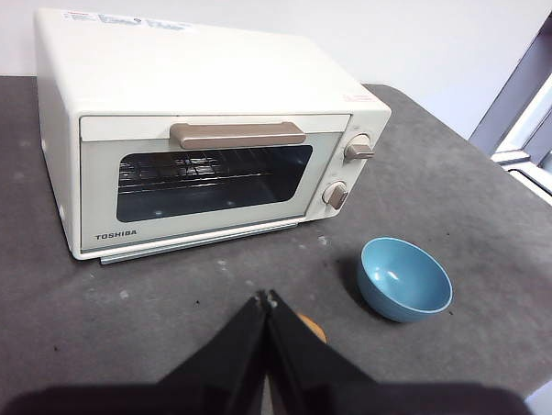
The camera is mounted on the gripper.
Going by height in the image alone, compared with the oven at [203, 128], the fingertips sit lower.
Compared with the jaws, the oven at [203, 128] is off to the left.
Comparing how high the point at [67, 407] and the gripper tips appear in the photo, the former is lower.
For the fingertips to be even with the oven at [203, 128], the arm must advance 11 inches.
